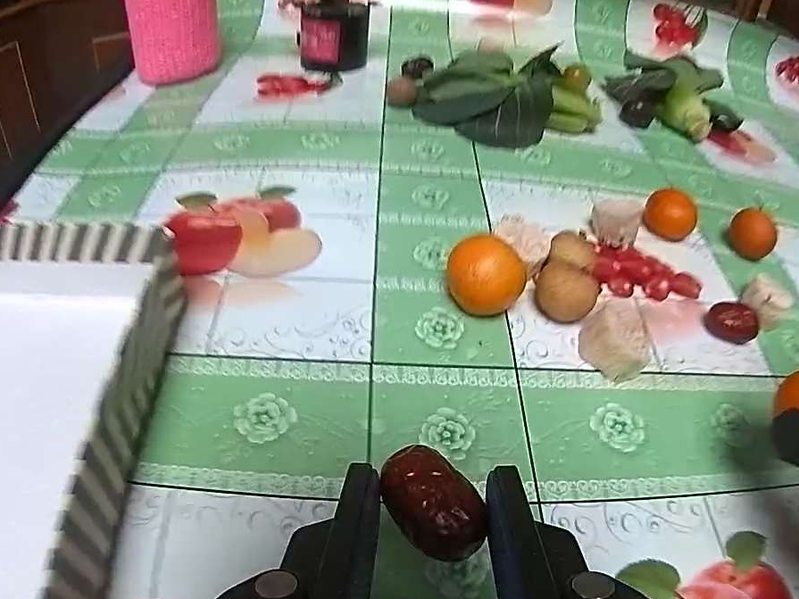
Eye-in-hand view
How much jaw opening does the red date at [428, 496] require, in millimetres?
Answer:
approximately 18 mm
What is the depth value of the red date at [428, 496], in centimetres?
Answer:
approximately 11.4 cm
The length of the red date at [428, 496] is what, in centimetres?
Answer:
approximately 2.8 cm
